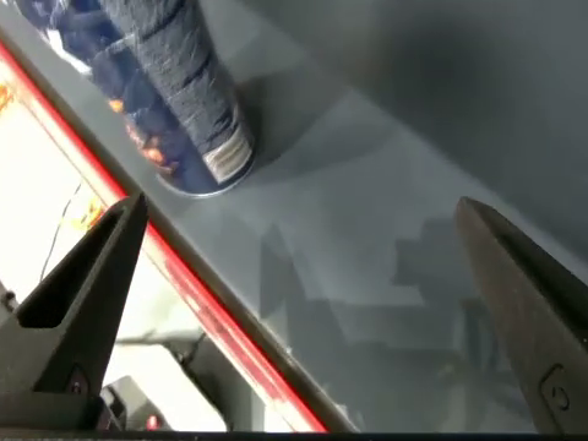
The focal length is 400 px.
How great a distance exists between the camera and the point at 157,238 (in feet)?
0.81

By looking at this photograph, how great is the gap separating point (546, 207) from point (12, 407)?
260 mm

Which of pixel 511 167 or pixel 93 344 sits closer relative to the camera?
pixel 93 344

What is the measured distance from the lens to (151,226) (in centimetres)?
25.0

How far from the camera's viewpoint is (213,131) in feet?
0.64

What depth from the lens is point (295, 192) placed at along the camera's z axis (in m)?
0.25

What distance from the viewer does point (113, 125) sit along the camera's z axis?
274 millimetres

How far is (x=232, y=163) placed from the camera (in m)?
0.23

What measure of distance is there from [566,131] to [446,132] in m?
0.07

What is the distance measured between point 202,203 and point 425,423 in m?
0.17

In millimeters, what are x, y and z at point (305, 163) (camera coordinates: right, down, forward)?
(7, -36, 258)

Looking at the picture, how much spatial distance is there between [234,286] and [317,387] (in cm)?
7.2

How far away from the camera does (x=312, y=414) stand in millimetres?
210

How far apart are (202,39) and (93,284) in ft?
0.37

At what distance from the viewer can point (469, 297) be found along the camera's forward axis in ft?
0.73

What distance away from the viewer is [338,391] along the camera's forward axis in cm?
21.0

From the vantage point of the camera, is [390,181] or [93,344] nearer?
[93,344]

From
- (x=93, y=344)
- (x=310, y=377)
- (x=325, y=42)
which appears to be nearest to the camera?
(x=93, y=344)

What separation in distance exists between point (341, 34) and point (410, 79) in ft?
0.20

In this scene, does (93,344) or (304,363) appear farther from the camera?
(304,363)

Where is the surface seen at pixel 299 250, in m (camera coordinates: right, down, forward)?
(0.003, 0.018, 0.238)

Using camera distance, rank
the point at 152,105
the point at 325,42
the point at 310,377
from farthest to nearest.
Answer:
the point at 325,42 → the point at 310,377 → the point at 152,105

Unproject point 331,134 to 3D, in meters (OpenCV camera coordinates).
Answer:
(0.024, -0.056, 0.263)
